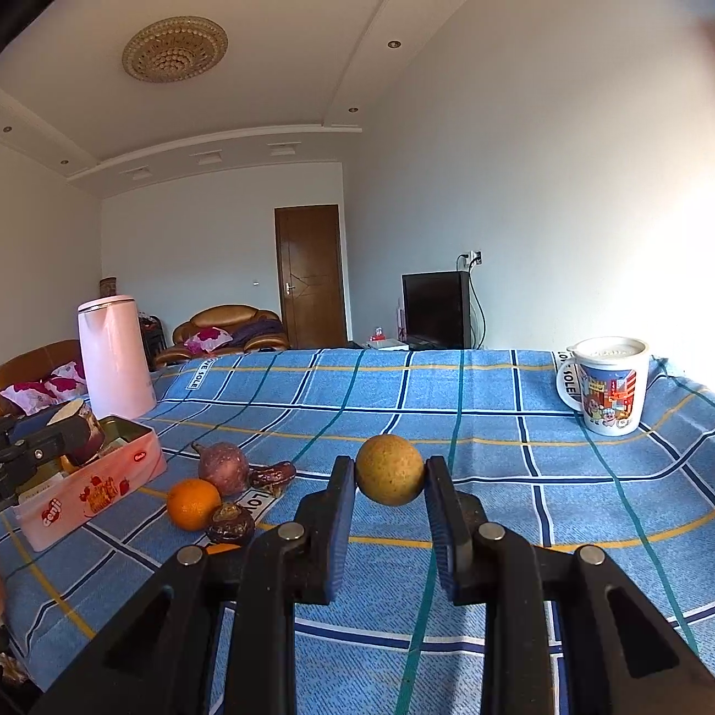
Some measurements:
will need to grip the round tan-green fruit located at x=387, y=462, how wide is it
[mm] Number only. 23
How far off is the large round purple-brown fruit located at x=222, y=462 from whoever took this picture (mm)? Number only. 256
How far is the round tan-green fruit located at x=387, y=462 from me, looking through this camera (mm)? Number only. 111
Give the depth of the printed mug located at x=610, y=366 relative to the camera. [mm] Number only. 295
